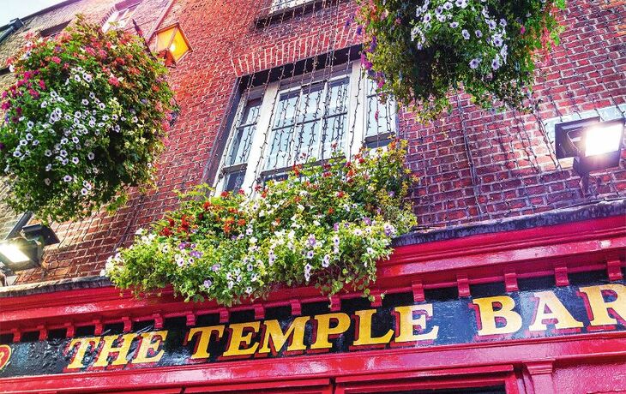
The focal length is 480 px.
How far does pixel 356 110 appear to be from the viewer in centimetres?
622

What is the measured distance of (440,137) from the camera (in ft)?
17.0

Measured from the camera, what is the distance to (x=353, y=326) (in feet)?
13.2

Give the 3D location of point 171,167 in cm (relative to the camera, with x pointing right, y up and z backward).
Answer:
(-195, 41, -666)

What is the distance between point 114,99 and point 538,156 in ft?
15.0

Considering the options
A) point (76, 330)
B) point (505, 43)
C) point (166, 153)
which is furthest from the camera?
point (166, 153)

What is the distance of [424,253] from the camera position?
12.9ft

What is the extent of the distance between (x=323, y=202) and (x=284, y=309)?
1082 millimetres

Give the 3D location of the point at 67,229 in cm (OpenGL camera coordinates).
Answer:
(-336, -44, -657)

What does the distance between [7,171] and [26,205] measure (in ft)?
1.35

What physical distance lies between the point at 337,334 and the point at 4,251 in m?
4.32

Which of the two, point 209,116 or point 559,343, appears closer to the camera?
point 559,343

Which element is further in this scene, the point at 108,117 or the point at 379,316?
the point at 108,117

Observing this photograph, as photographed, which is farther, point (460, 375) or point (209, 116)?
point (209, 116)

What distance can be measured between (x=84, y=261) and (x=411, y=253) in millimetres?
4171

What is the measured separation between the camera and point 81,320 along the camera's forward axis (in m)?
5.05

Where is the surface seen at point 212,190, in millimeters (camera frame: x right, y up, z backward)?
(-1212, 77, -5781)

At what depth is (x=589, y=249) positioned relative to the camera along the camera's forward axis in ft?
11.5

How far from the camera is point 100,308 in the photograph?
16.0ft

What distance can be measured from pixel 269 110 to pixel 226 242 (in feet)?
9.90

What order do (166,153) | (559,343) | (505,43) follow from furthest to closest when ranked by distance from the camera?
(166,153) > (505,43) > (559,343)

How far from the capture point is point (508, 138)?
485 centimetres

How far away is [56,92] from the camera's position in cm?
533
